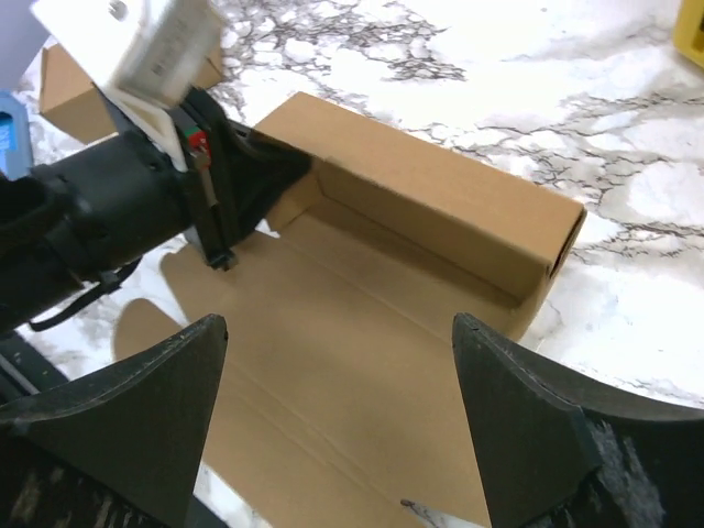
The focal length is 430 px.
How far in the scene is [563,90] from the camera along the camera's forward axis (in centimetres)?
31.2

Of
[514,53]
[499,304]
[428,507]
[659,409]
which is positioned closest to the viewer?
[659,409]

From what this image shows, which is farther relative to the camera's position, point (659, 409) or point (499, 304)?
point (499, 304)

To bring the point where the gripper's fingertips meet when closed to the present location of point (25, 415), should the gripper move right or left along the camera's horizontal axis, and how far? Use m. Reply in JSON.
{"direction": "left", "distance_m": 0.045}

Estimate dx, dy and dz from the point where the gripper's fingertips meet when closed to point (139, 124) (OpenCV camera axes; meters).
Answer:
(-0.080, -0.076, 0.022)

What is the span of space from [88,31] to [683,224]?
1.044 ft

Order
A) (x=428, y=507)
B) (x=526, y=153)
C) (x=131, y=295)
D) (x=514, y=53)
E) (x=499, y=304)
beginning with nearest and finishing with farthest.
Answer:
(x=428, y=507) → (x=499, y=304) → (x=526, y=153) → (x=514, y=53) → (x=131, y=295)

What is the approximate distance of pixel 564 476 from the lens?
0.070 metres

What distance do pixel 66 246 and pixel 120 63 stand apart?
0.088 meters

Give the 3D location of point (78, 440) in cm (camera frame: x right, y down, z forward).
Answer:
(-4.6, 2.9, 7.0)

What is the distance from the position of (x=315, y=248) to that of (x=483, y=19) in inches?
9.25

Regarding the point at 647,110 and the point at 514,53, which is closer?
the point at 647,110

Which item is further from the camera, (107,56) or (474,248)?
(474,248)

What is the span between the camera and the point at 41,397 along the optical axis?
81mm

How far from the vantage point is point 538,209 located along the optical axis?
21.2 cm

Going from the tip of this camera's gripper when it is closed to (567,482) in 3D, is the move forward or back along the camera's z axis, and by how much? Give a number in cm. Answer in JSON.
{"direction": "back", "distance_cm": 8.0}

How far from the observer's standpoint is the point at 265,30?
1.410ft

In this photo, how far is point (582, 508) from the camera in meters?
0.068

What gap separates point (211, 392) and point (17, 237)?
102 mm

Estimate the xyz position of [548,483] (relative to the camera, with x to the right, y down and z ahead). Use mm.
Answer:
(34, 39, 76)

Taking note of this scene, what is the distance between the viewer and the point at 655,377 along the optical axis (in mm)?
245

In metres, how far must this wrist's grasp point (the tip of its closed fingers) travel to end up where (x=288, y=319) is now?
0.164

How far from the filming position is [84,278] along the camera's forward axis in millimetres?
195

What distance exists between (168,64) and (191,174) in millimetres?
56

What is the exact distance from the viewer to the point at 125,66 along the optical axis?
0.450ft

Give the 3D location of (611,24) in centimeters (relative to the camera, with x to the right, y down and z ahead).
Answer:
(18.9, -17.9, 31.5)

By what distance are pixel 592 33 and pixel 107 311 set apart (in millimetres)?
461
